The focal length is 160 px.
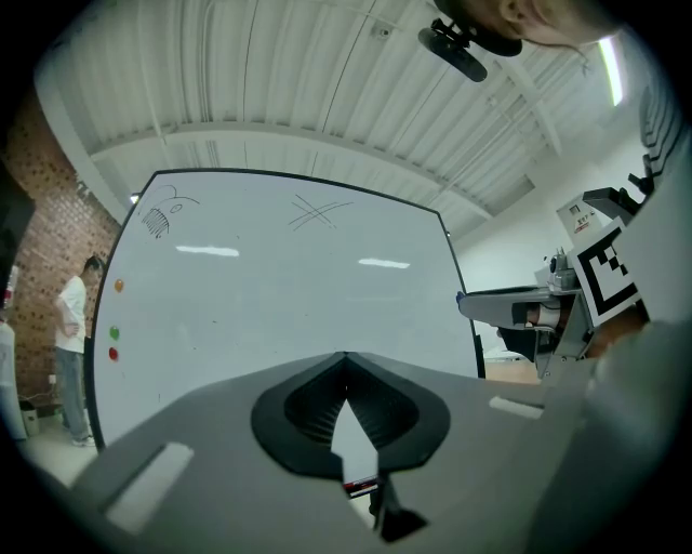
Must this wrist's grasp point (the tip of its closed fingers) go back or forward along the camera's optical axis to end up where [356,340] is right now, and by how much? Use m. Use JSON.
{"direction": "forward", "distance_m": 0.252}

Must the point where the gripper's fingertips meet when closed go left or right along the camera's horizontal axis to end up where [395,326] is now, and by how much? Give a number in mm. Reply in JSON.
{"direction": "right", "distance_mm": 120}

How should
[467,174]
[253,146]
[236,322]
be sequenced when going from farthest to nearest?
1. [467,174]
2. [253,146]
3. [236,322]

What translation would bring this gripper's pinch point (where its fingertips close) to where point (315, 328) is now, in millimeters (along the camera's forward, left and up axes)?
(232, 76, -61)

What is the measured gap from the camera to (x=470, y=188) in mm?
1897

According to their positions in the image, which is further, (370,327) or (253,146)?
(253,146)

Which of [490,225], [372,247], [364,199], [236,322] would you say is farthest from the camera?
[490,225]

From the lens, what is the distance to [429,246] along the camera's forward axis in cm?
57.9

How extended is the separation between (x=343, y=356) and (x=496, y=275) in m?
3.448

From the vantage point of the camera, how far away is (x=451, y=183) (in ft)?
5.841

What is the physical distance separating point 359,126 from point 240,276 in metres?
1.654

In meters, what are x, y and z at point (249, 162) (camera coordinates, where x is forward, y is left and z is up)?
(1.279, 0.961, 1.120)

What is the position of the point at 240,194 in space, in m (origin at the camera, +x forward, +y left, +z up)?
(0.387, 0.301, 0.233)

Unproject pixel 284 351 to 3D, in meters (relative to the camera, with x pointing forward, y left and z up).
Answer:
(0.304, 0.126, -0.153)

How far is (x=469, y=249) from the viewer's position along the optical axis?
277.9cm

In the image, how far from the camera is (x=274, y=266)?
0.358 meters

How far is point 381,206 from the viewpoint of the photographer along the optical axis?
1.842 ft

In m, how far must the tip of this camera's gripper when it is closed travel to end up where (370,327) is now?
0.289

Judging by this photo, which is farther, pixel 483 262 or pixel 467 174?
pixel 483 262

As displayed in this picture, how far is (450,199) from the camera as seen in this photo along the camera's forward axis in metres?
2.074

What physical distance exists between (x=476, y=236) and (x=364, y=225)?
3.334 meters

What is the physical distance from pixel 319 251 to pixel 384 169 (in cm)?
159.5

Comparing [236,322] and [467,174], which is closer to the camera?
[236,322]

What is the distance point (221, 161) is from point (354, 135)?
4.312ft

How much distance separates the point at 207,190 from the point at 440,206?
275.3cm

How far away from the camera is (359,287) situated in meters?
0.415

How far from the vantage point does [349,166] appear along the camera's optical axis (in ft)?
5.142
